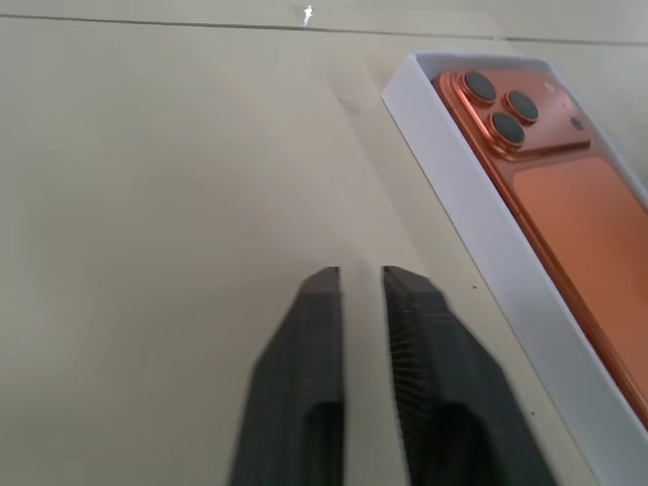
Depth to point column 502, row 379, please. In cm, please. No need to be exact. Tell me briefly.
Looking through the camera, point column 502, row 379 is about 6cm away.
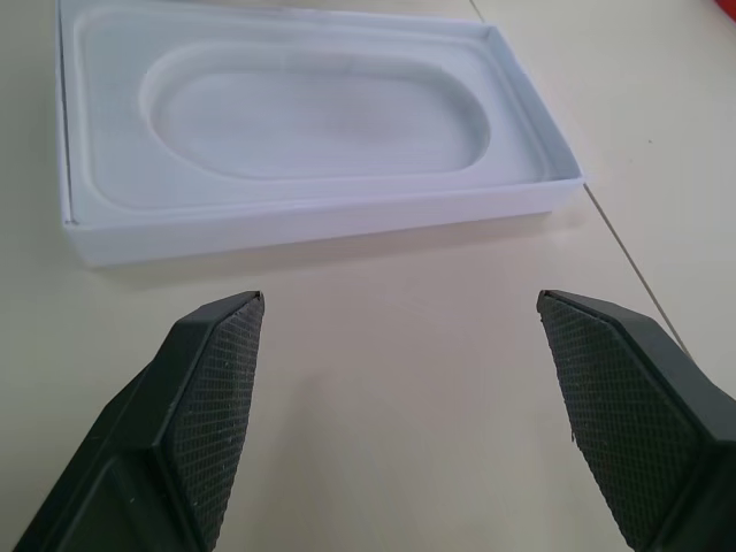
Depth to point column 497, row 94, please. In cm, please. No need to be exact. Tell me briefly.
Looking through the camera, point column 497, row 94 is about 23cm away.
